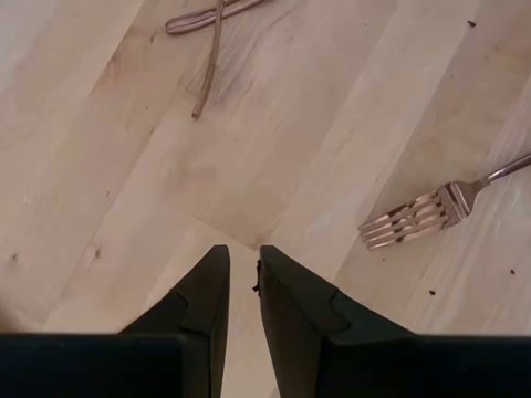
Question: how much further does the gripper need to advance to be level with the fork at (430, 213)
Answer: Approx. 10.8 centimeters.

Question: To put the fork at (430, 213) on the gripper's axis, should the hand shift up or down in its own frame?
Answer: Down.

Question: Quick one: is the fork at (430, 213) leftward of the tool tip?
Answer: Nope.

